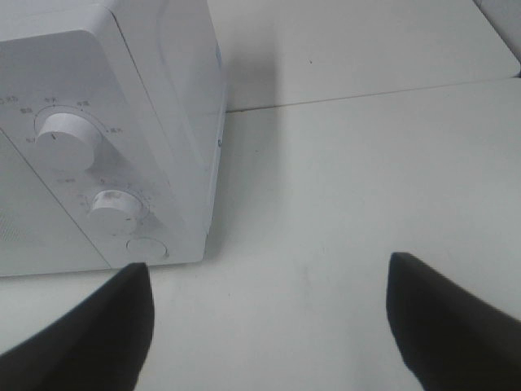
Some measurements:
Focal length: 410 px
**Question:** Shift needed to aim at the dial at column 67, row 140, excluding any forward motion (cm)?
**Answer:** 12.1 cm to the left, then 1.0 cm up.

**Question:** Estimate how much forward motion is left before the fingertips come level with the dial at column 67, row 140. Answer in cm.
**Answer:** 15.3 cm.

